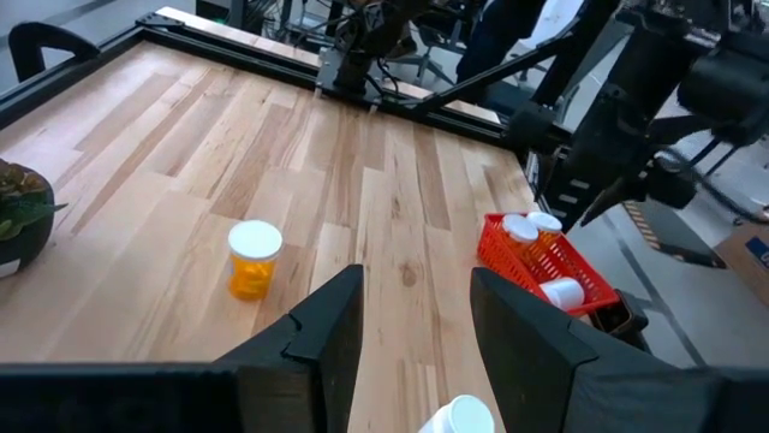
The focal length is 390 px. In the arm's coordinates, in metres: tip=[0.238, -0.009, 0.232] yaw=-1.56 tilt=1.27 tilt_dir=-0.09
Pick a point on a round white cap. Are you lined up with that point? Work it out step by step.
Round white cap: pixel (255, 238)
Where the gripper would land, going straight down: below the picture
Offset right in the picture ≈ -0.078 m
Offset up in the picture ≈ 0.183 m
Picture right, in the arm's axes = (cos(yaw), sin(yaw)) = (cos(-1.56), sin(-1.56)) = (0.011, -1.000)
Picture up, in the arm's axes = (-sin(yaw), cos(yaw)) = (1.000, 0.011)
Move = offset right * picture right + offset up * picture up = -0.078 * (0.011, -1.000) + 0.183 * (1.000, 0.011) = (0.182, 0.080) m
Goal = tip + move = (0.238, -0.009) + (0.182, 0.080) = (0.420, 0.071) m
Distance to move = sqrt(0.182^2 + 0.080^2) = 0.199 m
Lined up (within 0.02 m)? 0.199 >= 0.02, so no
